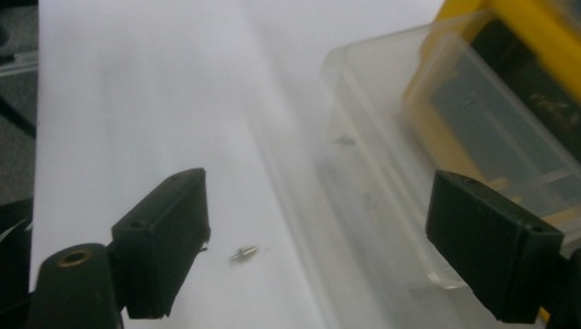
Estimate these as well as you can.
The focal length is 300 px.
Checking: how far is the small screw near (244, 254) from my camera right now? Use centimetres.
19.6
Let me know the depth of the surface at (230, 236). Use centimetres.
20.3
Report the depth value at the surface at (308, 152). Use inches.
9.4
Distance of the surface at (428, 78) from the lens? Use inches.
7.4
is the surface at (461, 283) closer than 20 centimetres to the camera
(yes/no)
Yes
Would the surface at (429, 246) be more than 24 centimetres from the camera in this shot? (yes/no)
No
